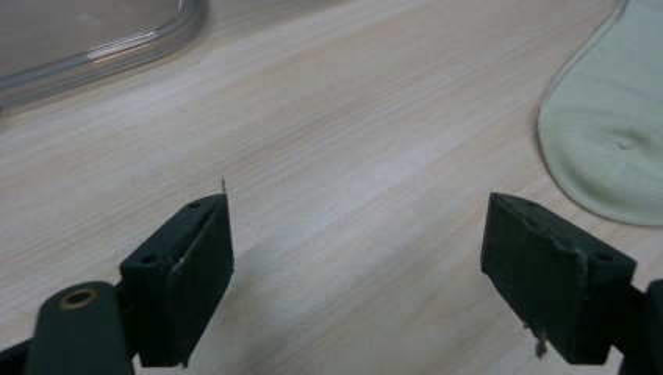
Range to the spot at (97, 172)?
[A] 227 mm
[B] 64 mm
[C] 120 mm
C

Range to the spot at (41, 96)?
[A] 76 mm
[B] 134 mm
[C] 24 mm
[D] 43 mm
B

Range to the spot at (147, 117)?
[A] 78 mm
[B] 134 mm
B

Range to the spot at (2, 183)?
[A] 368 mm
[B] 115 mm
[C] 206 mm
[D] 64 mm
B

